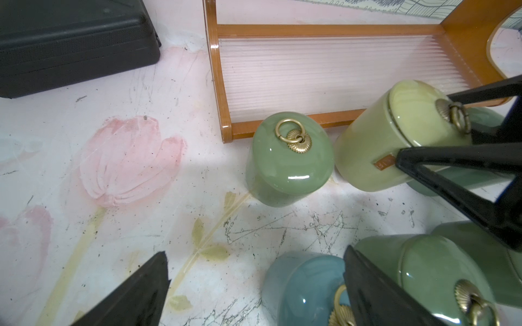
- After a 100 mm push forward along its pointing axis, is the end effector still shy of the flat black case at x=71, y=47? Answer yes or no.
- yes
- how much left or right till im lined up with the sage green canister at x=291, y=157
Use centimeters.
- 2.7 cm right
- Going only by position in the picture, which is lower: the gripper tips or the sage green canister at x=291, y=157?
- the gripper tips
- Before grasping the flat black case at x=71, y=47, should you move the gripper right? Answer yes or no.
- no
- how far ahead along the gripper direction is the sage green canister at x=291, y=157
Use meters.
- 0.068 m
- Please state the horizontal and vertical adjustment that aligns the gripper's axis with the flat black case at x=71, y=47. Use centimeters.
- 20.5 cm left, 9.9 cm up
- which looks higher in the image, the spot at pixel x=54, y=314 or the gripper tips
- the gripper tips
